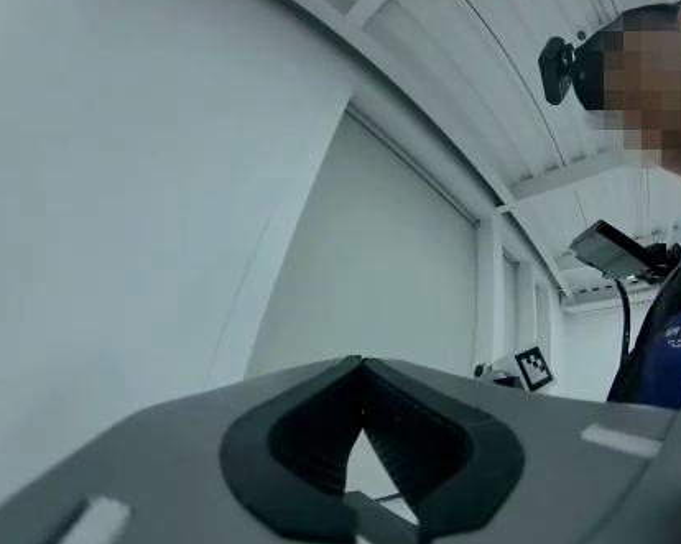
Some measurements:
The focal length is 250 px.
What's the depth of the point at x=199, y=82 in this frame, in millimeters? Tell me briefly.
In camera coordinates, the point at x=199, y=82 has a depth of 676 mm.

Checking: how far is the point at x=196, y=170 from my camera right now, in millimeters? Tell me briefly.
From the lens, the point at x=196, y=170 is about 669 mm away.

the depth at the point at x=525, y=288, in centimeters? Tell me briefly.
Measured from the camera, the point at x=525, y=288 is 232.1 cm away.

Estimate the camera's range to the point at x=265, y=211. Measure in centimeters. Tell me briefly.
From where the picture was taken, the point at x=265, y=211 is about 78.7 cm away.

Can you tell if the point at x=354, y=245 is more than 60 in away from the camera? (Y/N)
N

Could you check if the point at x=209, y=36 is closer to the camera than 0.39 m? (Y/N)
N

